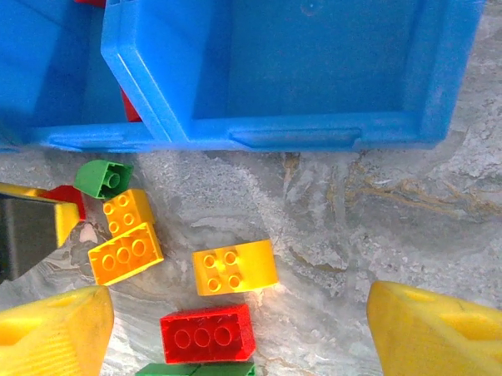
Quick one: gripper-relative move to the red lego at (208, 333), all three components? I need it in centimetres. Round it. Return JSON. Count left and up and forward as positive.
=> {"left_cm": 2, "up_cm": -12, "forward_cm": 9}
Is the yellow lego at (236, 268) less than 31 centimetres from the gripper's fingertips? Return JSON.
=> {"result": true}
